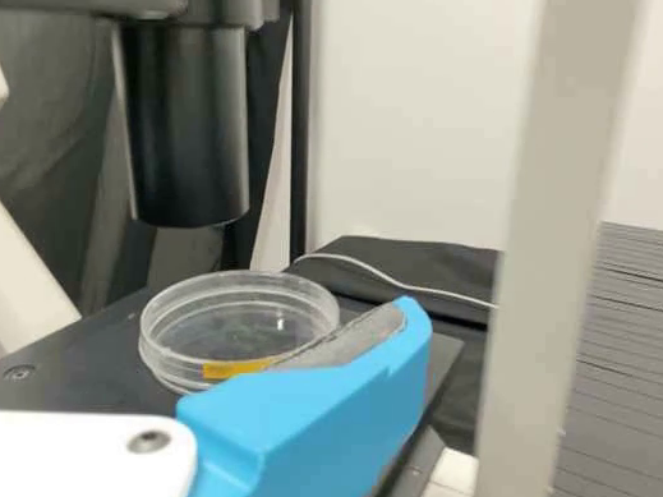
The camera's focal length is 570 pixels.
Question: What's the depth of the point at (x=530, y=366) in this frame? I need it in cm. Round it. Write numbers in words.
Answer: Fifteen centimetres

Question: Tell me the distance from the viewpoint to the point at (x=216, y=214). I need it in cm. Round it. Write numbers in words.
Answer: Twenty centimetres

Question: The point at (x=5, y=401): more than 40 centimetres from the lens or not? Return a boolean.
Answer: False

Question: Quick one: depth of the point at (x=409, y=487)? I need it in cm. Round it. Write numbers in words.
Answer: Twenty centimetres

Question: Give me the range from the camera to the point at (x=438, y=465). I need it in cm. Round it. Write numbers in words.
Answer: Twenty-one centimetres

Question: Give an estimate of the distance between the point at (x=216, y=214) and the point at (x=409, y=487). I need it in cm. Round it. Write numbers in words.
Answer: Eleven centimetres

